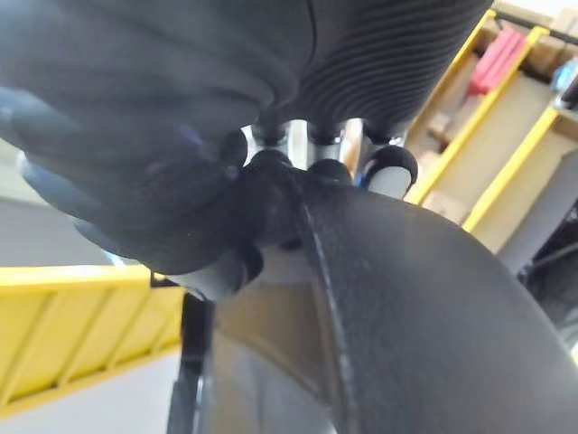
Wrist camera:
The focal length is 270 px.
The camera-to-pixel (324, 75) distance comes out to 71 millimetres.
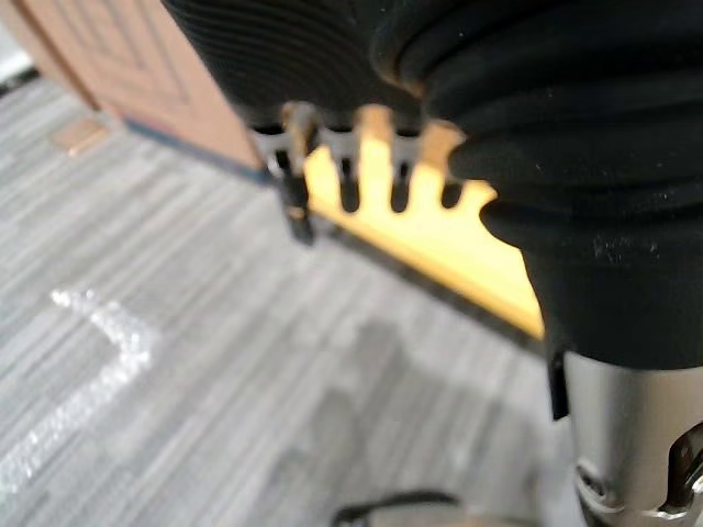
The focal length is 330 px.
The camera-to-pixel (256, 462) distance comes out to 489 millimetres.
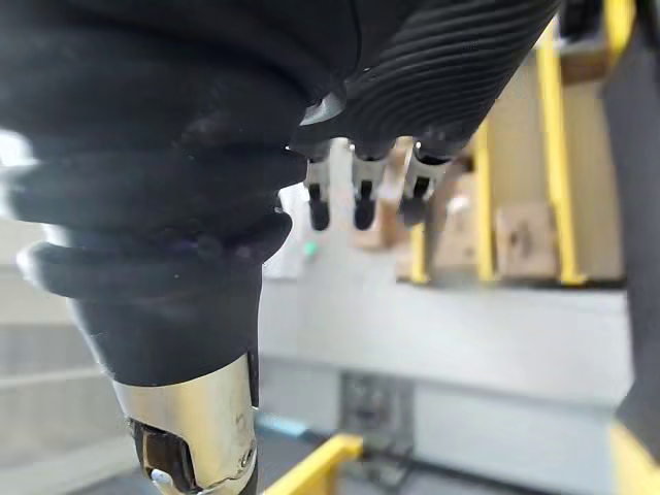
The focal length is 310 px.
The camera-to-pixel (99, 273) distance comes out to 57 millimetres.
